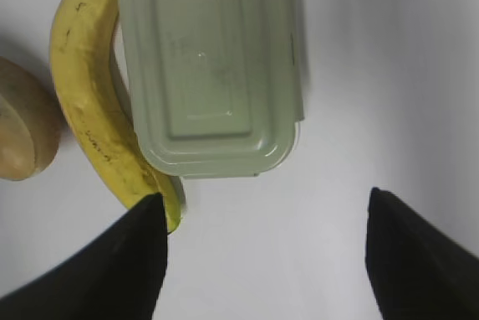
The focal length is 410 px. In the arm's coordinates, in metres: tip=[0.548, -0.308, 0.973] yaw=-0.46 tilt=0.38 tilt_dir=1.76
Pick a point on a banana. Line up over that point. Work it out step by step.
Banana: pixel (88, 12)
Going straight down, the gripper lands at: (318, 139)
Offset right in the image ≈ -0.158 m
Offset up in the image ≈ 0.088 m
Image right, in the arm's axes = (cos(yaw), sin(yaw)) = (cos(-0.46), sin(-0.46)) = (0.896, -0.444)
Image up, in the arm's axes = (-sin(yaw), cos(yaw)) = (0.444, 0.896)
Move = offset right × image right + offset up × image up = -0.158 × (0.896, -0.444) + 0.088 × (0.444, 0.896) = (-0.102, 0.149) m
Goal = tip + move = (0.548, -0.308) + (-0.102, 0.149) = (0.446, -0.159) m
Length of the move = √((-0.102)² + 0.149²) = 0.181 m
Already lined up (within 0.02 m)? 0.181 ≥ 0.02, so no
